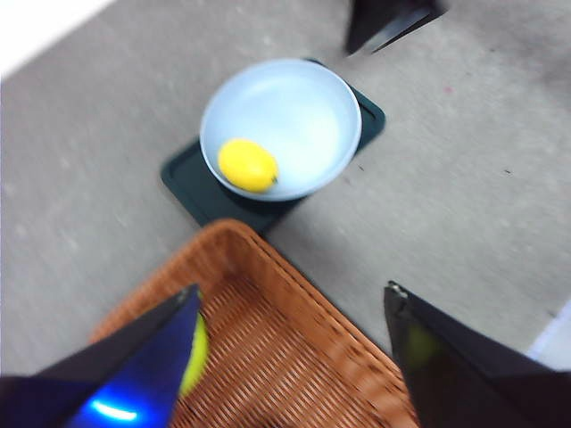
Prompt: Does a 10 centimeters opening suffice to grasp the lemon near (246, 164) across its width?
Response: yep

